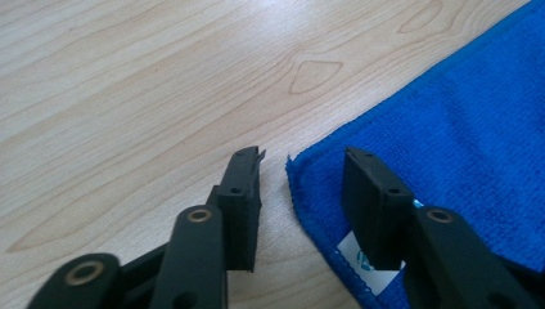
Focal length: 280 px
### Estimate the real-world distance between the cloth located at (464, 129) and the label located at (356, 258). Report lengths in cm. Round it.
Approximately 8 cm.

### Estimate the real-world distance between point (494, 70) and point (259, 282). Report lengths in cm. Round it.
Approximately 15 cm.

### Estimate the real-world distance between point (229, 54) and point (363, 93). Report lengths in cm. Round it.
Approximately 7 cm.

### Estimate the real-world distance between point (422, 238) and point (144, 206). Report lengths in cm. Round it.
Approximately 10 cm.

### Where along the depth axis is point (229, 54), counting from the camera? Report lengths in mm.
Approximately 138 mm.

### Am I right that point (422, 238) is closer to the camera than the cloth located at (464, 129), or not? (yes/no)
Yes

